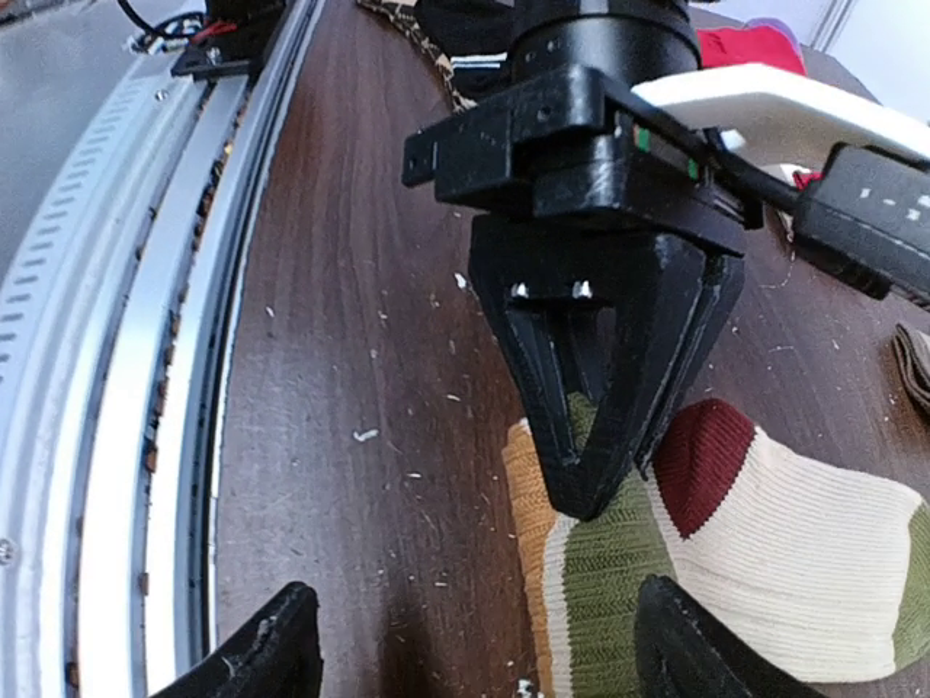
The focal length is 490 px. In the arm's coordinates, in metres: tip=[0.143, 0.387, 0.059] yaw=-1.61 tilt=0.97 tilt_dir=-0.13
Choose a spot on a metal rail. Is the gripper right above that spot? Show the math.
Metal rail: pixel (131, 378)
Where the gripper would land: (457, 614)
Offset right in the image ≈ -0.128 m
Offset up in the image ≈ 0.073 m
Image right, in the arm's axes = (cos(yaw), sin(yaw)) = (cos(-1.61), sin(-1.61)) = (-0.039, -0.999)
Image up, in the arm's axes = (-sin(yaw), cos(yaw)) = (0.999, -0.039)
Move = offset right · image right + offset up · image up = -0.128 · (-0.039, -0.999) + 0.073 · (0.999, -0.039) = (0.078, 0.125) m
New position = tip + move = (0.143, 0.387) + (0.078, 0.125) = (0.221, 0.512) m
Length of the move = √(0.078² + 0.125²) = 0.147 m
Lined up (within 0.02 m)? 0.147 ≥ 0.02, so no
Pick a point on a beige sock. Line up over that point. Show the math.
Beige sock: pixel (814, 538)
Where the gripper would land: (457, 614)
Offset right in the image ≈ 0.136 m
Offset up in the image ≈ 0.012 m
Image right, in the arm's axes = (cos(yaw), sin(yaw)) = (cos(-1.61), sin(-1.61)) = (-0.039, -0.999)
Image up, in the arm's axes = (-sin(yaw), cos(yaw)) = (0.999, -0.039)
Move = offset right · image right + offset up · image up = 0.136 · (-0.039, -0.999) + 0.012 · (0.999, -0.039) = (0.007, -0.136) m
New position = tip + move = (0.143, 0.387) + (0.007, -0.136) = (0.150, 0.251) m
Length of the move = √(0.007² + (-0.136)²) = 0.136 m
Lined up before moving (within 0.02 m)? 0.136 ≥ 0.02, so no
